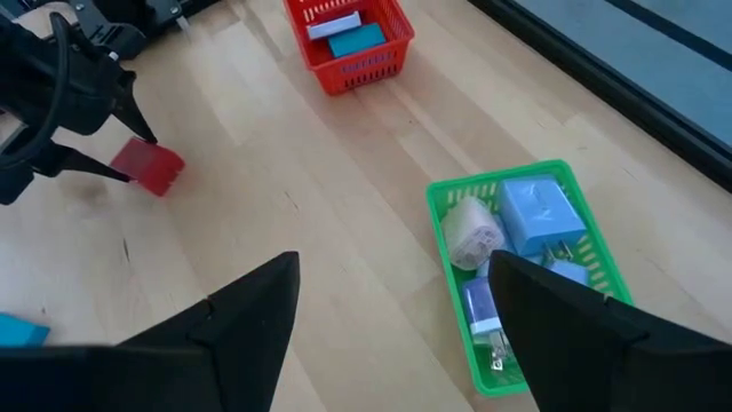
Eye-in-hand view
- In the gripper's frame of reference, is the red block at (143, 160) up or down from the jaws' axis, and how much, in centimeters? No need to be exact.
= down: 4
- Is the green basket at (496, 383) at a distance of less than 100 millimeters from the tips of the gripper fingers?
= No
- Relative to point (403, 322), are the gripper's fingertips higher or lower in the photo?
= Higher
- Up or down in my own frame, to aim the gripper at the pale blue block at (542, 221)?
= down
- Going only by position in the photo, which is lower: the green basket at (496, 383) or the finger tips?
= The green basket at (496, 383)
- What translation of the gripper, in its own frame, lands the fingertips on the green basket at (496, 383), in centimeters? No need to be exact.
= right: 7; down: 13; forward: 8
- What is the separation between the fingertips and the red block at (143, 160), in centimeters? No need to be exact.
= 36
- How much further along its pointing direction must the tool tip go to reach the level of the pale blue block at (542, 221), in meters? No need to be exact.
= 0.15
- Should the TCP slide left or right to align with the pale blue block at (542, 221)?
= right
